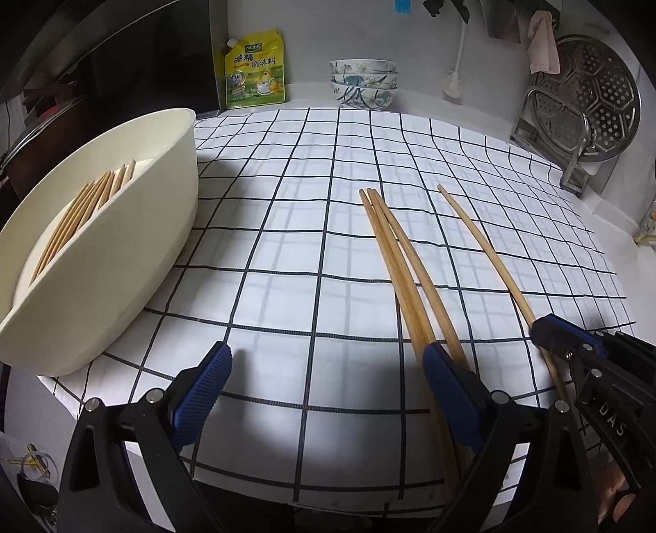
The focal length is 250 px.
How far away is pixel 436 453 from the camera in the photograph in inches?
3.55

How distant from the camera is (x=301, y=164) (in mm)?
243

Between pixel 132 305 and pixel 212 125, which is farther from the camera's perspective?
pixel 212 125

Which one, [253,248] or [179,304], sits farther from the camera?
[253,248]

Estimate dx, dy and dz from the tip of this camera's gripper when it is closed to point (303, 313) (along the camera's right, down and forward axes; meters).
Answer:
(-0.014, -0.014, 0.008)

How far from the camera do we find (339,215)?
19.2 centimetres

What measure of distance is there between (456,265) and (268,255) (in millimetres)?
133

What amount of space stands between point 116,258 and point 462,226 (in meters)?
0.245

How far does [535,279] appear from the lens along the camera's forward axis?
0.528ft

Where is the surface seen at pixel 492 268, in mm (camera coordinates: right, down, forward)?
(128, -5, 166)

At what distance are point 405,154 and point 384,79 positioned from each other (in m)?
0.165

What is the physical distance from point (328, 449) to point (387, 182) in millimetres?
221

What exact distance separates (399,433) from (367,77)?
43.0 cm

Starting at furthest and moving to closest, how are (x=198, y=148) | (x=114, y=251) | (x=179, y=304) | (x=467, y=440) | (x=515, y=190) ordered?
(x=198, y=148), (x=515, y=190), (x=179, y=304), (x=114, y=251), (x=467, y=440)

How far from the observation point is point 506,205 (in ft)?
0.737

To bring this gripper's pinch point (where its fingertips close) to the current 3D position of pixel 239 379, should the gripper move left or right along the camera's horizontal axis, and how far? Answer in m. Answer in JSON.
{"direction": "left", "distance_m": 0.044}

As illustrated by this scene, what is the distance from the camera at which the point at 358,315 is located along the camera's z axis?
0.139 m

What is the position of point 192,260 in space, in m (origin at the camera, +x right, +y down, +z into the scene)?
(-0.096, -0.010, 0.160)

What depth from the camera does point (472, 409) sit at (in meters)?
0.063

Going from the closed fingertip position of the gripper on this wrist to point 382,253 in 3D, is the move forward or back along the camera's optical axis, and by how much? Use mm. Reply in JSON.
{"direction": "forward", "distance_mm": 37}

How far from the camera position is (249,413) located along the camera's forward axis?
101 millimetres

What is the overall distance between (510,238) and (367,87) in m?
0.306

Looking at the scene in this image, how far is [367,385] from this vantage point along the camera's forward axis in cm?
11.4

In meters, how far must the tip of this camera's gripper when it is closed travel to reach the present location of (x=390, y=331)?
0.035

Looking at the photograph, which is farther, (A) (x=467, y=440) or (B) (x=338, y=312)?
(B) (x=338, y=312)

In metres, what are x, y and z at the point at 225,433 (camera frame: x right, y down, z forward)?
(-0.048, 0.074, 0.093)

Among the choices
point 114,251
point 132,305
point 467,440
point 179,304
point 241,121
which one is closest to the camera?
point 467,440
